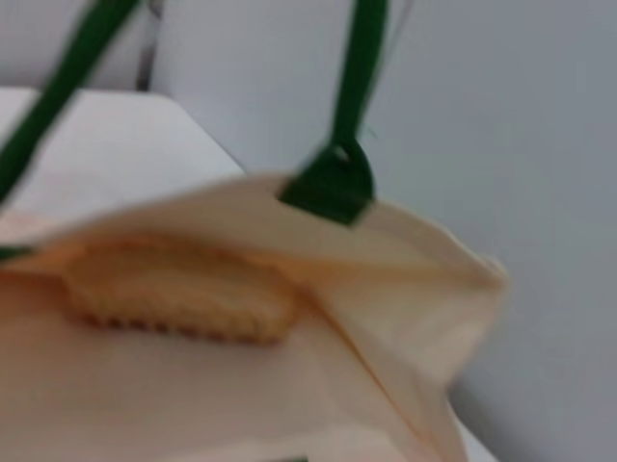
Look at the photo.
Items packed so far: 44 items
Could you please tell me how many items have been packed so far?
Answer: 44 items
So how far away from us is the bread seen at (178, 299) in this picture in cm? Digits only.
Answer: 34.2
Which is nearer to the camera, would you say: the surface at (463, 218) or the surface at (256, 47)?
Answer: surface at (463, 218)
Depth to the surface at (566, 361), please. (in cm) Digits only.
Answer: 35.7
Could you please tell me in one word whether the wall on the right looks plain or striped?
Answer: Plain
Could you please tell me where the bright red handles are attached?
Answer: The handles are actually green, and they're attached near the bag's top edge.
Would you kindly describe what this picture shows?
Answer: A slightly blurry close-up shows an open, pale bag with green handles and a golden-brown, bread-like item inside, next to a plain light grey wall.
